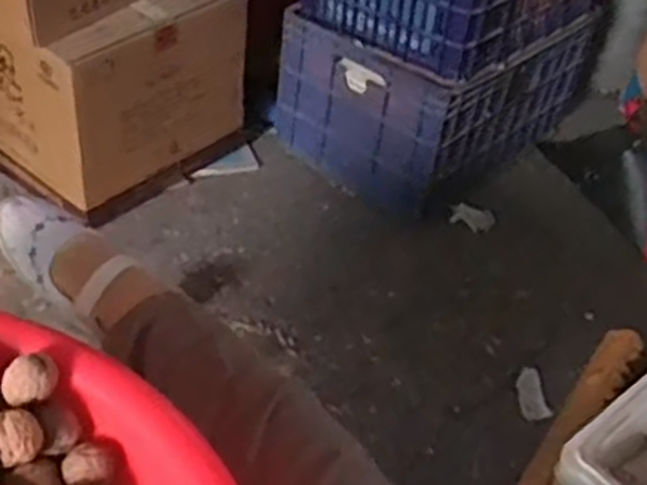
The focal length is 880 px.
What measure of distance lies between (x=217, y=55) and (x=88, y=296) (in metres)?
0.757

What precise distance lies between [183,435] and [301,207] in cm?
102.9

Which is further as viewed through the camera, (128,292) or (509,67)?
(509,67)

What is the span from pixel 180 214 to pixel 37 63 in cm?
36.1

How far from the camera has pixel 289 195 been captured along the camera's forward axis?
1.576 m

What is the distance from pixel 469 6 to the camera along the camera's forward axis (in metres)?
1.319

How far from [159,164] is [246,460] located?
1004 millimetres

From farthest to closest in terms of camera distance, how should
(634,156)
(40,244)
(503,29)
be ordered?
(634,156) > (503,29) > (40,244)

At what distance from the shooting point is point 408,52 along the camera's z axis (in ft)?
4.728

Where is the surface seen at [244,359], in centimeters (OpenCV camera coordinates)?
(-6.5, 9.6, 72.8)

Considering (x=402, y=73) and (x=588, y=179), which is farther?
(x=588, y=179)

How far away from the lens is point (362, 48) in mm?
1495

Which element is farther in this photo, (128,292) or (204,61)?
(204,61)

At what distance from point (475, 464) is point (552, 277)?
0.384 meters

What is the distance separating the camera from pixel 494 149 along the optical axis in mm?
1632

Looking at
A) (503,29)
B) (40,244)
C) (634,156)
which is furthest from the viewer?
(634,156)

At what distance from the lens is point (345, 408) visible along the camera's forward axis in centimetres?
126.4

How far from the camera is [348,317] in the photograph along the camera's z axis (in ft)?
4.293

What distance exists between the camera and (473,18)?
1335mm

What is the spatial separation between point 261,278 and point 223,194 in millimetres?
249

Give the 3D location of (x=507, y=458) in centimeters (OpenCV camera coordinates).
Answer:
(24.1, 28.3, 117.4)

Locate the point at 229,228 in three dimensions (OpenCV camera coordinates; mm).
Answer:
(-159, -24, 1493)

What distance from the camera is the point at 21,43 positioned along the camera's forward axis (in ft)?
4.253
